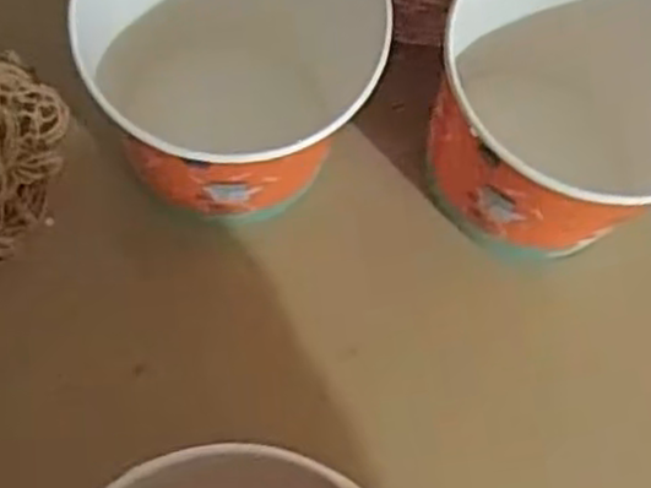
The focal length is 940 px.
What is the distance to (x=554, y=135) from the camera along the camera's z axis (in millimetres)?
634

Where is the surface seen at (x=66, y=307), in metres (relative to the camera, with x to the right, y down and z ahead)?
(-0.155, 0.038, 0.553)

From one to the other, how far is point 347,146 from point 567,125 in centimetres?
14.8

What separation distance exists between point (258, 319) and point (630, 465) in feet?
0.77

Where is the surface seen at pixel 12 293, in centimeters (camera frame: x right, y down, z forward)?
(-18.5, 2.9, 54.5)

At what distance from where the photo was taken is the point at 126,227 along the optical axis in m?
0.57

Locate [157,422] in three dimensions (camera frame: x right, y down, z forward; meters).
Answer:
(-0.100, 0.105, 0.550)

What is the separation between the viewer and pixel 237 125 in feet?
1.82

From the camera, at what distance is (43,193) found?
556 millimetres

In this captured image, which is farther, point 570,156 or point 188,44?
point 570,156

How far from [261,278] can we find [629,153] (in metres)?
0.25

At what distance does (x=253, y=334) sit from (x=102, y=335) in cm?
9.0

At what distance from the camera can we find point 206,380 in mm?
556

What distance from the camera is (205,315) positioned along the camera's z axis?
0.56 m

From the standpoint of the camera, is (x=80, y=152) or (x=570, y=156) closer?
(x=80, y=152)

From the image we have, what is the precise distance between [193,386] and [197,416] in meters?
0.02

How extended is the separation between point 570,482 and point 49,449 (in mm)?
304

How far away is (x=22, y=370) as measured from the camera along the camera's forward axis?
541 millimetres

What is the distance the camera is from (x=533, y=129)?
638 millimetres

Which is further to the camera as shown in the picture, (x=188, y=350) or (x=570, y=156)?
(x=570, y=156)

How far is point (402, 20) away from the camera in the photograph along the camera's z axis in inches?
23.34
